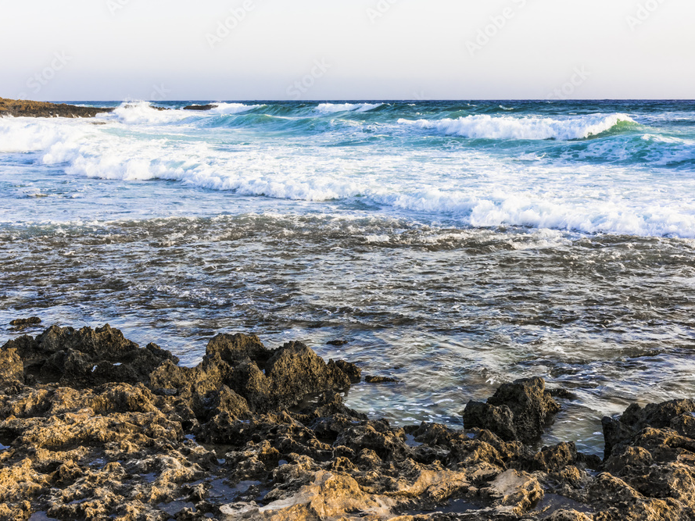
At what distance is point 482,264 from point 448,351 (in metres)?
2.68

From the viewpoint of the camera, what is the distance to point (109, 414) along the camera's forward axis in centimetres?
350

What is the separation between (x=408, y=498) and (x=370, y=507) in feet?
0.71

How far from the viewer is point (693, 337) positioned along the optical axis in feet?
16.4

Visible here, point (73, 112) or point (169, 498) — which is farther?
point (73, 112)

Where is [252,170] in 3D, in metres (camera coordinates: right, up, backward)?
(-2.47, 2.33, -15.23)

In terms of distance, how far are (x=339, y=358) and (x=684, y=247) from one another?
18.6ft

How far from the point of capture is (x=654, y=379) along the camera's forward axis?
428 cm

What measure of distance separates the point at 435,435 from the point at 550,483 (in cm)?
71

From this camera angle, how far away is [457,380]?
14.0 ft

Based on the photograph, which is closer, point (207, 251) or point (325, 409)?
point (325, 409)

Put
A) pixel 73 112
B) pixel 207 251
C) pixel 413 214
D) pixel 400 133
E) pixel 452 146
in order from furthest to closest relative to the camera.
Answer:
pixel 73 112 > pixel 400 133 > pixel 452 146 > pixel 413 214 > pixel 207 251

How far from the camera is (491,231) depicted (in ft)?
29.7

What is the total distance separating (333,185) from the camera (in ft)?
42.0

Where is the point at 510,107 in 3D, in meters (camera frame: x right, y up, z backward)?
(10.63, 9.98, -38.79)

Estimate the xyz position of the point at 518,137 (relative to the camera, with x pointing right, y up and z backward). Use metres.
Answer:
(7.36, 5.29, -25.66)

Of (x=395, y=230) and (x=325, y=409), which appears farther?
(x=395, y=230)

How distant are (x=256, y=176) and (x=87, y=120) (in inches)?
1514

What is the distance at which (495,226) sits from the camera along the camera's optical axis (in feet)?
30.8

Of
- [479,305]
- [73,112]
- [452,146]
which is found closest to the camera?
[479,305]

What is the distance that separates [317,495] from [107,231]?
7.40 meters

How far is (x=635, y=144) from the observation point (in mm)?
17894

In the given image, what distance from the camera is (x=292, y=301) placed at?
19.3ft
